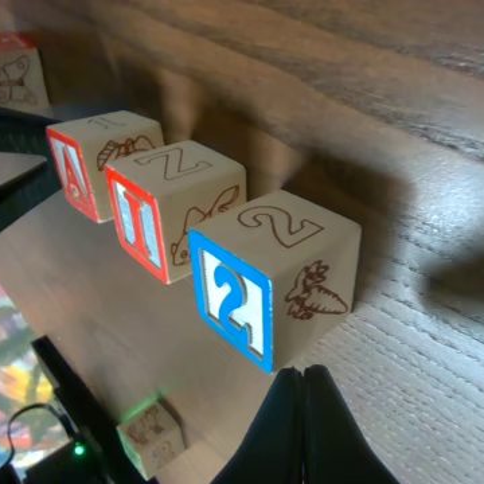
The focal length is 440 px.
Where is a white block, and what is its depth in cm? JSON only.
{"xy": [149, 432], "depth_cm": 28.1}
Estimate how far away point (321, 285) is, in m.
0.098
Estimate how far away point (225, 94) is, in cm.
12.0
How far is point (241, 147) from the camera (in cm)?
12.4
